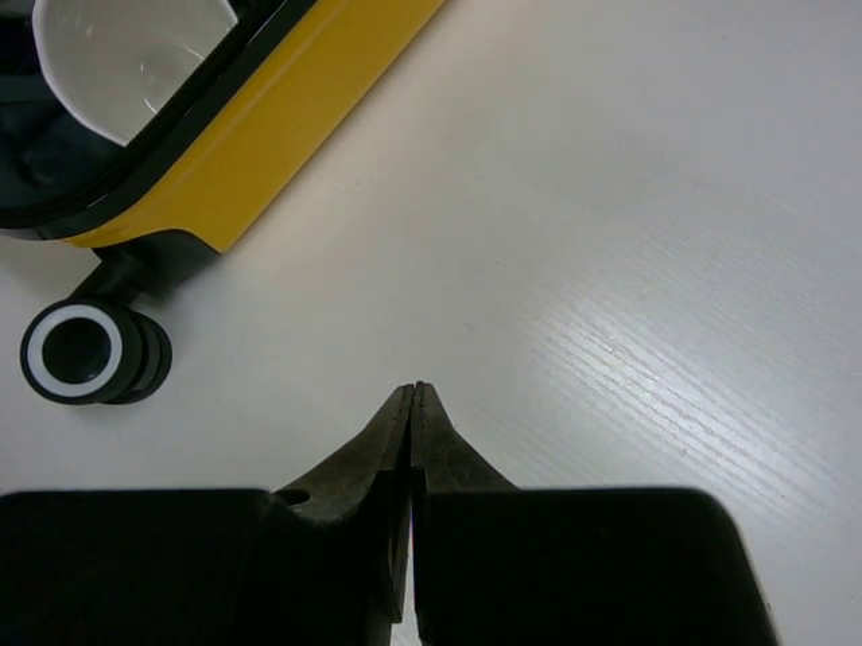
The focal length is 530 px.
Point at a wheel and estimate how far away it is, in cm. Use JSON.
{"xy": [88, 350], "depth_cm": 26.0}
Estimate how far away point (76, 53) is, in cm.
22.5
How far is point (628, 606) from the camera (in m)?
0.03
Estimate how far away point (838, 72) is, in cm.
31.0
